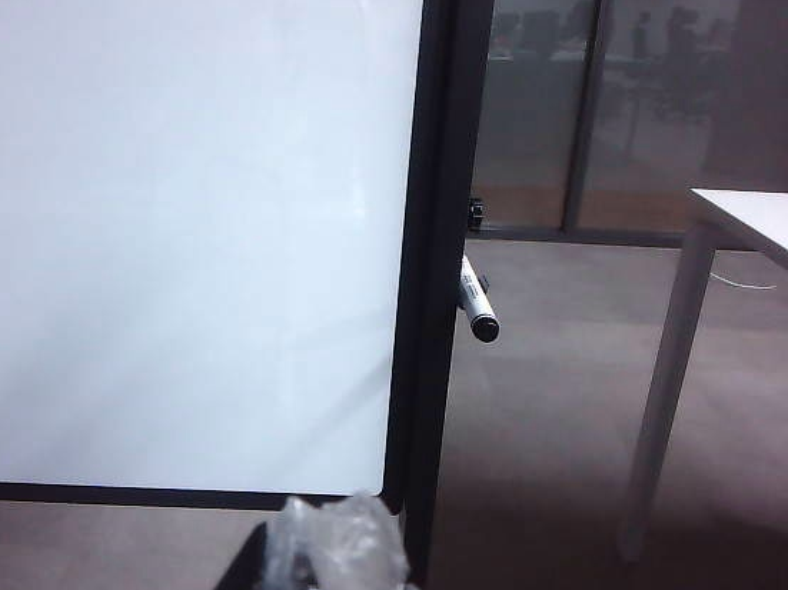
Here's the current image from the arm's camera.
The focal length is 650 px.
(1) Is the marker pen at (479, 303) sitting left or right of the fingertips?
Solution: Right.
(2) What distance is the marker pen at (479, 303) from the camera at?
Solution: Around 39.4 centimeters.
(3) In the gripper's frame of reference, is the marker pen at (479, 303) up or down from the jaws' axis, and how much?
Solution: Down by 13.7 centimeters.
